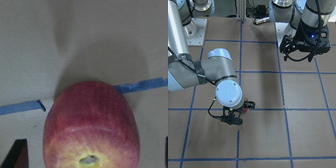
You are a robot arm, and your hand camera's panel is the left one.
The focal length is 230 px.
hand lateral shift for the apple seen at (89, 131) (centimetres; count right as positive) = -0.4
the apple seen at (89, 131) distance to camera (centimetres) = 14.7
Up/down (gripper camera) from the gripper's centerline to the apple seen at (89, 131) = up
